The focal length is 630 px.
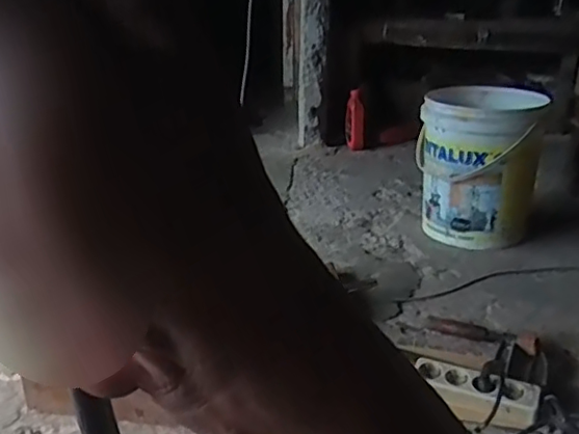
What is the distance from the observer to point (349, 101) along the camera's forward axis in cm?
241.1

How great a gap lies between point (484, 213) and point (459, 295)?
10.19 inches

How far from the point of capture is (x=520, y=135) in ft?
4.75

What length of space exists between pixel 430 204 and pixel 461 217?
3.50 inches

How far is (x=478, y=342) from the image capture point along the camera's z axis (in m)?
1.22

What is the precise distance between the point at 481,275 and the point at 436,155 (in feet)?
1.03

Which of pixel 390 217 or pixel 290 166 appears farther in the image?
pixel 290 166

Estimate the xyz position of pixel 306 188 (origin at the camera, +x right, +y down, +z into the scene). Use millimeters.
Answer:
(54, -92, 2034)

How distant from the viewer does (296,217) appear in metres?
1.81

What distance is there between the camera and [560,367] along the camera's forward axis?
1.18 meters

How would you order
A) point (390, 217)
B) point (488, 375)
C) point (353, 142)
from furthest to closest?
point (353, 142) > point (390, 217) > point (488, 375)

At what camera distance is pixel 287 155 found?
2.37 m

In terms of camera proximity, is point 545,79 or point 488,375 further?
point 545,79

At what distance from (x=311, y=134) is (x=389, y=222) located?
2.427 feet

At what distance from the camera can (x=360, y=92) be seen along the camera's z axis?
94.63 inches

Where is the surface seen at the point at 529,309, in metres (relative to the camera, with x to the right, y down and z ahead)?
(0.497, 0.192, 1.317)

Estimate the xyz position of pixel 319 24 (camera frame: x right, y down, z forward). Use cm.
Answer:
(10.7, -68.3, 222.8)

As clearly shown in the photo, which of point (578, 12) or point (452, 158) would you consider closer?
point (452, 158)

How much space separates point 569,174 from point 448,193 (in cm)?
92.2

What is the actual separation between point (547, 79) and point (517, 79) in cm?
11.0

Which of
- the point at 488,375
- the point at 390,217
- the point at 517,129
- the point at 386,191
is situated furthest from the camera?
the point at 386,191

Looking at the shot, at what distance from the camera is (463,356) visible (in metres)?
1.19

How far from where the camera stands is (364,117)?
7.835 feet
